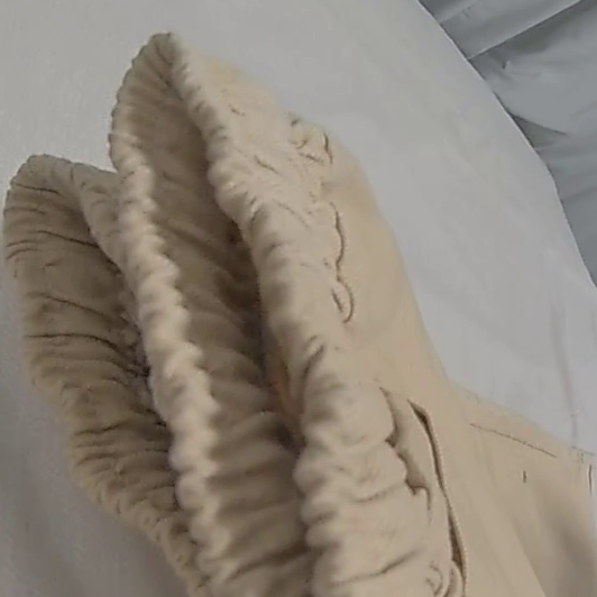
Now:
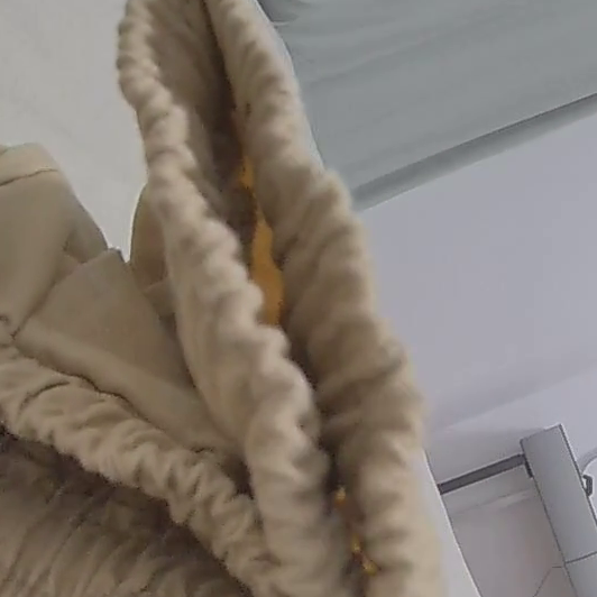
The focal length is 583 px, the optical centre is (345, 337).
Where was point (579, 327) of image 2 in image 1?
out of view
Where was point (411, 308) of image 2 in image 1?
out of view
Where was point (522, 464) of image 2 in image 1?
out of view
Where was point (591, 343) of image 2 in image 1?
out of view
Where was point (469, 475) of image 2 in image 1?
out of view
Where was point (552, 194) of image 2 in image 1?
out of view
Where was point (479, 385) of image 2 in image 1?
out of view
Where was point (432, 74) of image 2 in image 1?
out of view
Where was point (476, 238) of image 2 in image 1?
out of view
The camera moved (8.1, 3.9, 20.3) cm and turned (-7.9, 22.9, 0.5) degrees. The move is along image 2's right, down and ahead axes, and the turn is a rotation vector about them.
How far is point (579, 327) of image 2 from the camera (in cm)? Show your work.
Match in image 1: out of view, so can't triangulate
Depth by eye ≈ 200.4 cm
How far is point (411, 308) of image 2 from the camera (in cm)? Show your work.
Match in image 1: out of view, so can't triangulate
Depth by eye ≈ 210.6 cm
